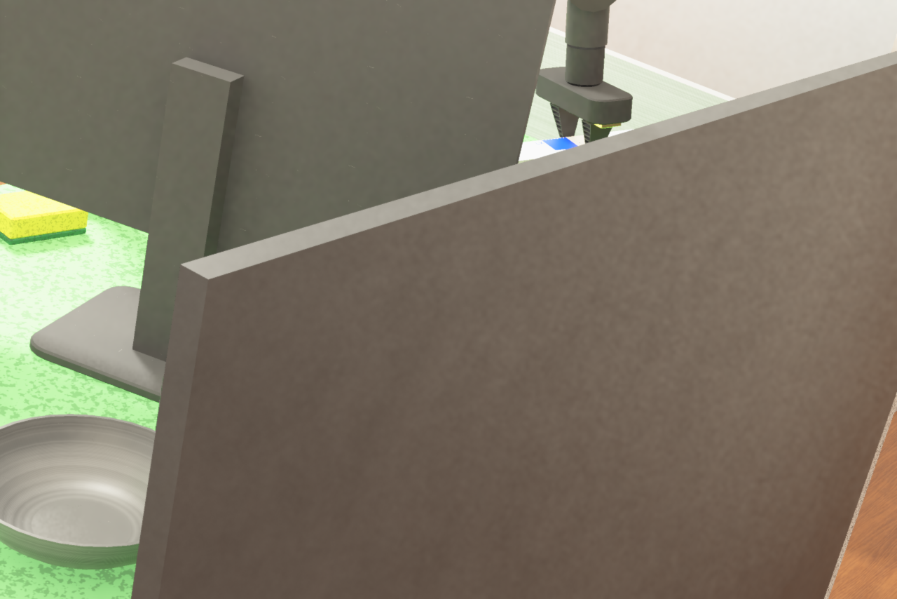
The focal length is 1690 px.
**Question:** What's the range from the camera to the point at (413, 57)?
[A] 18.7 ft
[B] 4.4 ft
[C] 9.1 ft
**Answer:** B

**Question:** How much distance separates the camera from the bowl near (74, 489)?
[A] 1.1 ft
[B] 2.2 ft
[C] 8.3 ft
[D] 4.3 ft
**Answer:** D

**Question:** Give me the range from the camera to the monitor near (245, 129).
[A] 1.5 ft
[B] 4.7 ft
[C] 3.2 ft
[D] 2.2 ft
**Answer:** B

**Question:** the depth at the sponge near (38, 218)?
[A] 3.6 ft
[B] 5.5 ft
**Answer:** B

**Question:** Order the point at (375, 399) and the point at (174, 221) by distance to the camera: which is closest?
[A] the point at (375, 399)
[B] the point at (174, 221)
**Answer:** A

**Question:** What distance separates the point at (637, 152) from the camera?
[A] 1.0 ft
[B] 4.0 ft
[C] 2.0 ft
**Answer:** B

